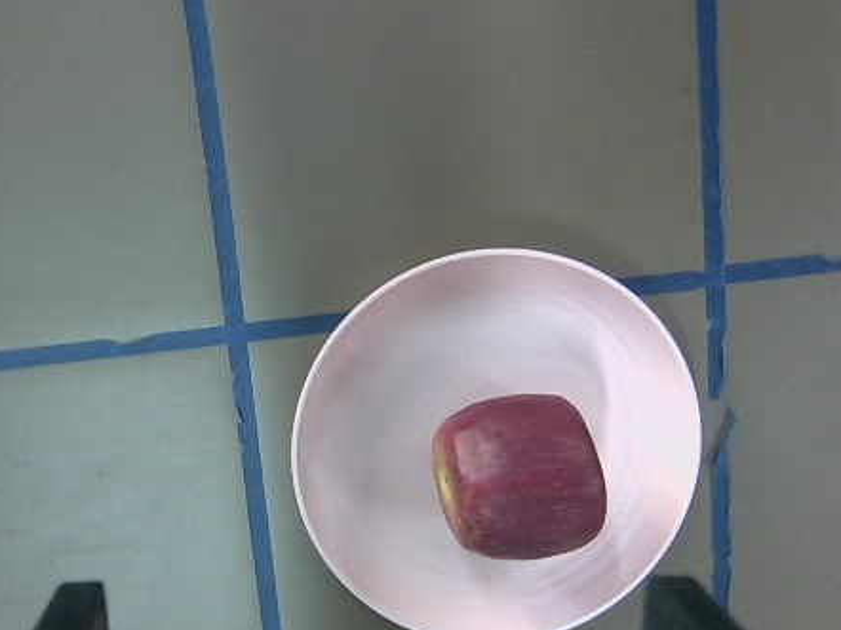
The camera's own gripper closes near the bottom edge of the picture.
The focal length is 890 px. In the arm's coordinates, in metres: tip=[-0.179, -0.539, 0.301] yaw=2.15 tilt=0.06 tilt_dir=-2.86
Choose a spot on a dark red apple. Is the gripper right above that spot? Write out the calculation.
Dark red apple: pixel (514, 457)
Spot straight below the gripper: (335, 384)
Offset right in the picture ≈ 0.075 m
Offset up in the picture ≈ -0.025 m
Picture right, in the arm's axes = (cos(yaw), sin(yaw)) = (cos(2.15), sin(2.15)) = (-0.547, 0.837)
Picture up, in the arm's axes = (-sin(yaw), cos(yaw)) = (-0.837, -0.547)
Move = offset right × picture right + offset up × picture up = 0.075 × (-0.547, 0.837) + (-0.025) × (-0.837, -0.547) = (-0.020, 0.076) m
New position = tip + move = (-0.179, -0.539) + (-0.020, 0.076) = (-0.199, -0.463) m
Distance to move = √((-0.020)² + 0.076²) = 0.079 m
Lined up (within 0.02 m)? 0.079 ≥ 0.02, so no
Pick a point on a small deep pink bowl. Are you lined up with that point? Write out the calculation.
Small deep pink bowl: pixel (486, 324)
Spot straight below the gripper: (335, 384)
Offset right in the picture ≈ 0.074 m
Offset up in the picture ≈ 0.027 m
Picture right, in the arm's axes = (cos(yaw), sin(yaw)) = (cos(2.15), sin(2.15)) = (-0.547, 0.837)
Picture up, in the arm's axes = (-sin(yaw), cos(yaw)) = (-0.837, -0.547)
Move = offset right × picture right + offset up × picture up = 0.074 × (-0.547, 0.837) + 0.027 × (-0.837, -0.547) = (-0.063, 0.047) m
New position = tip + move = (-0.179, -0.539) + (-0.063, 0.047) = (-0.242, -0.492) m
Distance to move = √((-0.063)² + 0.047²) = 0.079 m
Lined up (within 0.02 m)? 0.079 ≥ 0.02, so no
